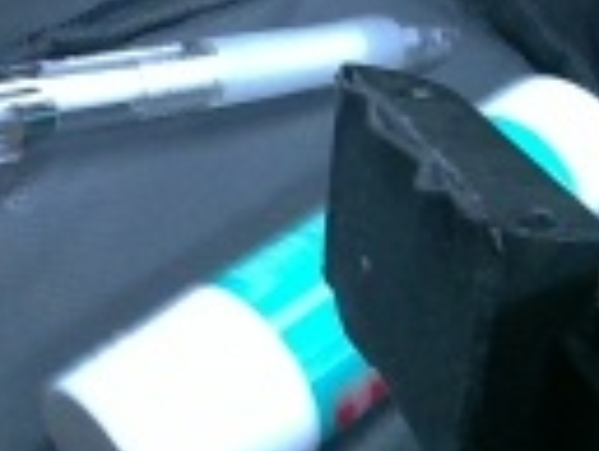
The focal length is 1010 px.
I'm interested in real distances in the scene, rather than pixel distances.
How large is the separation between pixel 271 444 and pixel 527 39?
0.349 ft

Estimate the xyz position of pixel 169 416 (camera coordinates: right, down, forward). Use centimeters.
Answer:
(-1.6, 2.3, 12.5)

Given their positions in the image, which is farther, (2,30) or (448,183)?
(2,30)

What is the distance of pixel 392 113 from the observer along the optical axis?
9.7cm

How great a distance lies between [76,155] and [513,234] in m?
0.101

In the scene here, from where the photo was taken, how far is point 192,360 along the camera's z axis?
13.0cm

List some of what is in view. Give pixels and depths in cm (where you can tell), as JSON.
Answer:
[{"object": "white-capped glue stick", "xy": [257, 374], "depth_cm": 13.2}, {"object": "clear pen", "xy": [118, 86]}]

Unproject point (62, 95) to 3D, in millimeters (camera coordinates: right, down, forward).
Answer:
(-38, -21, 160)

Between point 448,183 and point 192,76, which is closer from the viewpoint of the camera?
point 448,183

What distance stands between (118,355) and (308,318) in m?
0.026

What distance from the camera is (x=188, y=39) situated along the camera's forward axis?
0.179 metres

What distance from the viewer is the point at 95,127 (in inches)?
6.59

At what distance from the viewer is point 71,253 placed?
0.156 meters

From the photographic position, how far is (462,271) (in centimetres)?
8.3

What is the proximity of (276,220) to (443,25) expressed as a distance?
0.186ft

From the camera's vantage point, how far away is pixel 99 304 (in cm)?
15.3

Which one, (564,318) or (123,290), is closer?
(564,318)

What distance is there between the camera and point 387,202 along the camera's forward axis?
0.095 m
